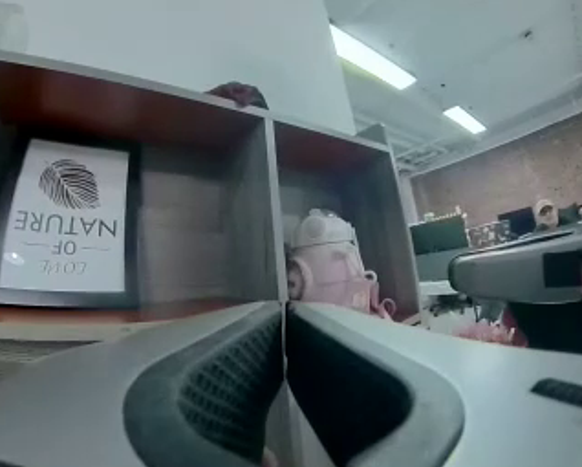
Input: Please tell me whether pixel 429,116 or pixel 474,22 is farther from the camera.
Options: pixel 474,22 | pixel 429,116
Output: pixel 429,116
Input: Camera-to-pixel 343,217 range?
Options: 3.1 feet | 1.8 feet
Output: 1.8 feet
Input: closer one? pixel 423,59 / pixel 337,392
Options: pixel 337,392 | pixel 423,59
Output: pixel 337,392
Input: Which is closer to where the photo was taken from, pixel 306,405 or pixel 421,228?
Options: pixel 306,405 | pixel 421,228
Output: pixel 306,405
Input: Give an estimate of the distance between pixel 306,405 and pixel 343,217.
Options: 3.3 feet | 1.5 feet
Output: 1.5 feet
